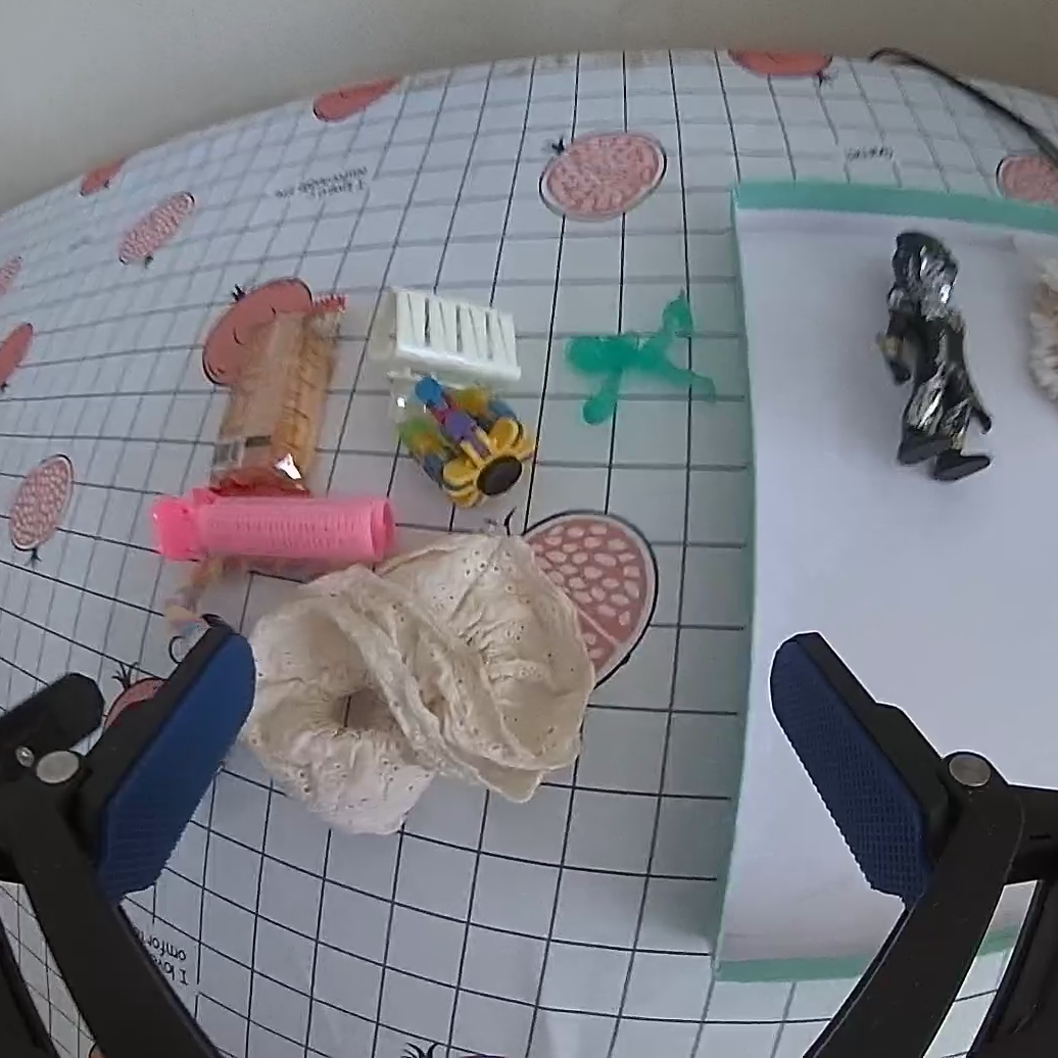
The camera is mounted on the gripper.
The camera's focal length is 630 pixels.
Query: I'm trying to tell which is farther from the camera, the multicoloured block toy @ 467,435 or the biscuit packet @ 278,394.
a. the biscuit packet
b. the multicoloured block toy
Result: a. the biscuit packet
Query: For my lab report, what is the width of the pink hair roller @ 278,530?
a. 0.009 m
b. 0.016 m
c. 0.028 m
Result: c. 0.028 m
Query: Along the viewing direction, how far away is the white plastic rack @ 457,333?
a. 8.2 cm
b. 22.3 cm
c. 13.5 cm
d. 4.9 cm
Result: b. 22.3 cm
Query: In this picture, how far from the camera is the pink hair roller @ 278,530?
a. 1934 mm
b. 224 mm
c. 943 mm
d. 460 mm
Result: b. 224 mm
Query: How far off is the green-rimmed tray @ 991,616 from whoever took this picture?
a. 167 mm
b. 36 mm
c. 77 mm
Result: a. 167 mm
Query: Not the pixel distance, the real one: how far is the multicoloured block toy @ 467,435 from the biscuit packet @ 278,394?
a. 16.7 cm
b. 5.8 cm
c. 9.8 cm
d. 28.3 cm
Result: c. 9.8 cm
